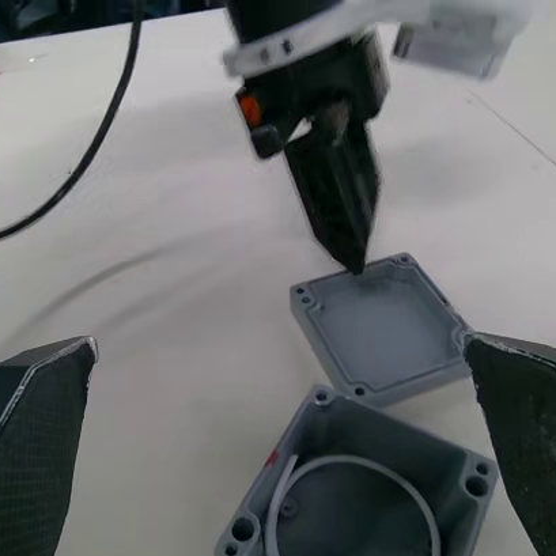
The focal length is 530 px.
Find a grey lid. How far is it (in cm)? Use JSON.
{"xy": [382, 329], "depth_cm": 25.3}
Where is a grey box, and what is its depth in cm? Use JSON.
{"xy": [454, 479], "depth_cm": 17.7}
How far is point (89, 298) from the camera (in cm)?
28.7
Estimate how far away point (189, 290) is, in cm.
28.7
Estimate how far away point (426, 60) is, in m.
0.19
